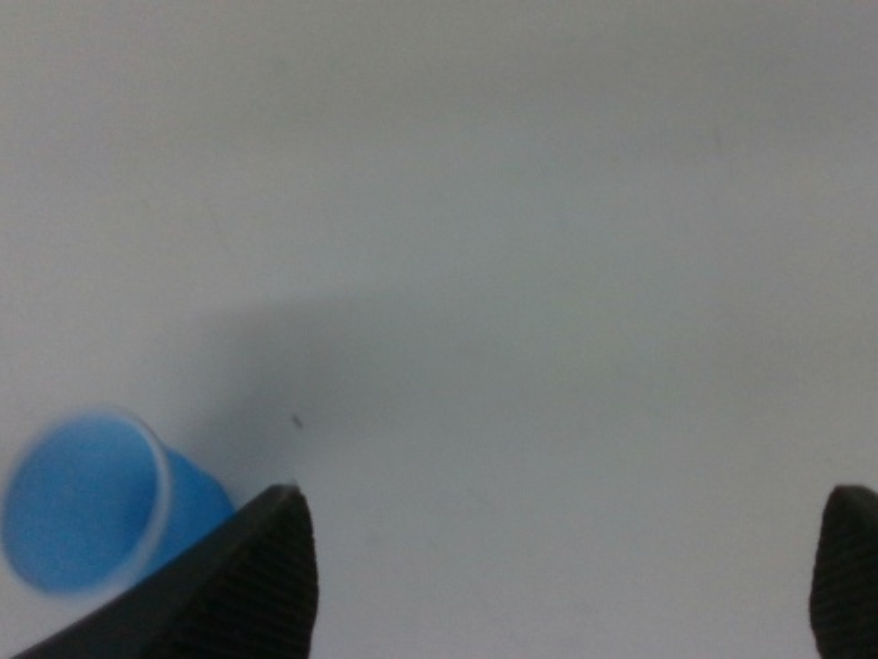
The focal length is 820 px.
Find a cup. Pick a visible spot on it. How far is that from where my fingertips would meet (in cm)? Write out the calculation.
Where the fingertips would meet: pixel (558, 557), depth ≈ 11.9 cm
Cup: pixel (110, 502), depth ≈ 35.7 cm
Ahead = object depth - fingertip depth = 35.7 - 11.9 = 23.8 cm
Right of the fingertips ≈ -17.8 cm
Down from the fingertips ≈ 4.0 cm
Total distance = √(ahead² + right² + down²) = √(23.8² + (-17.8)² + 4.0²) = 30.0 cm
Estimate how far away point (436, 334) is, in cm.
39.1
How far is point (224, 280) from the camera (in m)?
0.425
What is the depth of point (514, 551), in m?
0.346
